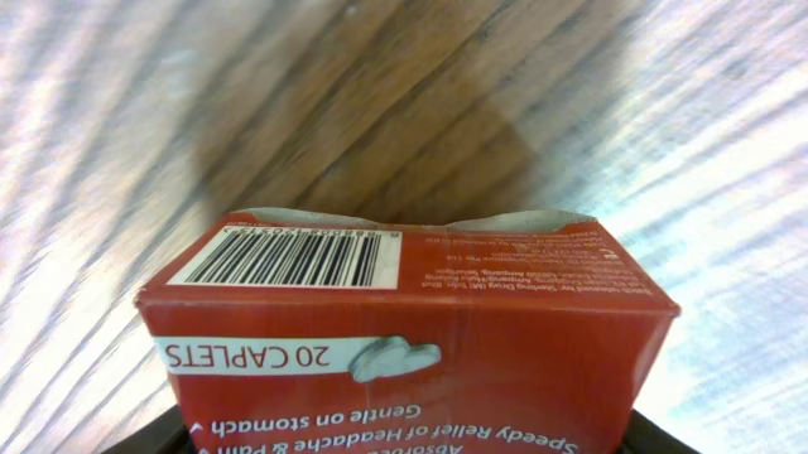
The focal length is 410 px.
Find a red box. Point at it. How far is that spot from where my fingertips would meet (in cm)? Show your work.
Where the fingertips would meet: at (399, 375), depth ≈ 9.5 cm
Red box: at (362, 336), depth ≈ 5.2 cm
Forward = object depth − fingertip depth = 5.2 − 9.5 = -4.3 cm
Right of the fingertips ≈ -0.5 cm
Down from the fingertips ≈ -2.1 cm
Distance = √(forward² + right² + down²) = √((-4.3)² + (-0.5)² + (-2.1)²) = 4.8 cm
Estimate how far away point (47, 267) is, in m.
0.10
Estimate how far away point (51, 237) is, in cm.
9.8
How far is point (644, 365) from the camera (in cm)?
5.4
